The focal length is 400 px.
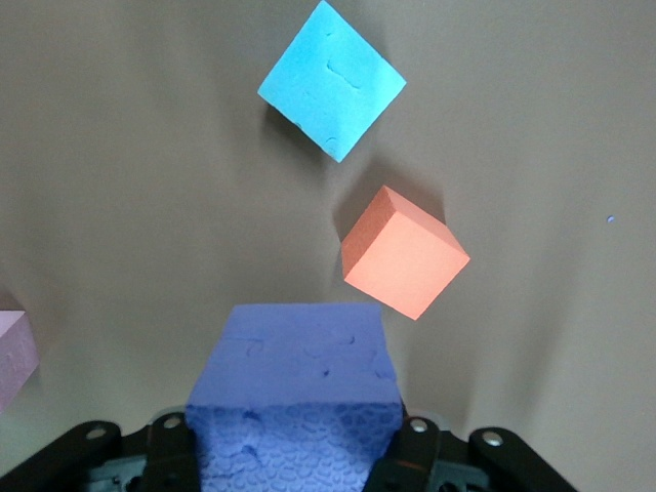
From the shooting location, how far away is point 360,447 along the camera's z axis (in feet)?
0.365

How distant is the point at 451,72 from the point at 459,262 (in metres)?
0.129

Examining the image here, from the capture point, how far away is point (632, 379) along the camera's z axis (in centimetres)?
38.1

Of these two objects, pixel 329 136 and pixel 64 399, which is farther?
pixel 64 399

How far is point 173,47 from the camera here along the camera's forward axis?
0.262 m

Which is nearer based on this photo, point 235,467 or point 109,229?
point 235,467

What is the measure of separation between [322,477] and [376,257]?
16.3 cm

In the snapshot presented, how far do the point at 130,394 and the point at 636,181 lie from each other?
0.481m

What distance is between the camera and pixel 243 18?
0.835ft

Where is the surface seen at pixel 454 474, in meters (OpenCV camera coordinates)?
(0.032, 0.059, 0.104)

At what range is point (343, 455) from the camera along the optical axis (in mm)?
112

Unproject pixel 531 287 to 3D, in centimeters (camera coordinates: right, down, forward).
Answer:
(17.2, 3.2, 33.9)

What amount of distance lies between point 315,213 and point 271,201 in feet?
0.116

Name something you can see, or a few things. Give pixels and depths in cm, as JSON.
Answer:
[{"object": "blue block", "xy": [331, 80], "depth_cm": 21.6}, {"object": "orange-red block", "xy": [404, 253], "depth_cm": 25.9}]

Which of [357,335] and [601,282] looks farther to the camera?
[601,282]

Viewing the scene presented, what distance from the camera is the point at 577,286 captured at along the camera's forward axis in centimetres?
33.8

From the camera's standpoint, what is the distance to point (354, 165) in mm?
295

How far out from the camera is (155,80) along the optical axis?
270 millimetres
